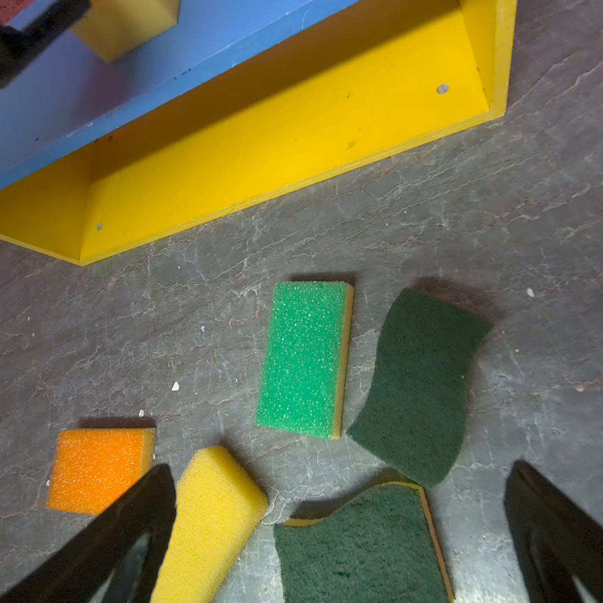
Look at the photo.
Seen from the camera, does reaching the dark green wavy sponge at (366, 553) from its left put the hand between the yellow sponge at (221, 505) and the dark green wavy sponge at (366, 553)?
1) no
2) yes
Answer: 2
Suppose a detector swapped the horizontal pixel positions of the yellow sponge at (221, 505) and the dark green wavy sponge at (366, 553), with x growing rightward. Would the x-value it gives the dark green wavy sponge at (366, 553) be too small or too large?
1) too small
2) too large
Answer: 1
